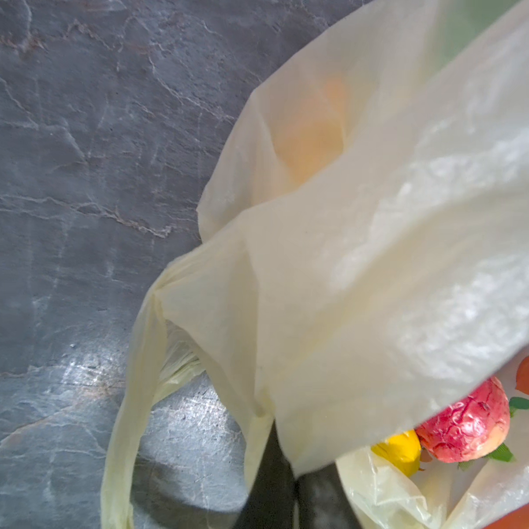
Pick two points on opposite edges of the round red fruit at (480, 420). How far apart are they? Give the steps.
Physical size: about 4.0 cm
Endpoints: (432, 454), (508, 402)
Apparent size = sqrt((508 - 432)^2 + (454 - 402)^2) = 92 px
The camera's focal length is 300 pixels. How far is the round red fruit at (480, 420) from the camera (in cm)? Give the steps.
Distance = focal length * physical size / apparent size = 300 * 4.0 / 92 = 13.0 cm
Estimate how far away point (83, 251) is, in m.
0.119
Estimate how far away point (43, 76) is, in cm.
11.4
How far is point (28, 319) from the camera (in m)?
0.114
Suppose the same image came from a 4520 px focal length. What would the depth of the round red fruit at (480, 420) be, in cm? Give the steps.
Distance = focal length * physical size / apparent size = 4520 * 4.0 / 92 = 196.5 cm
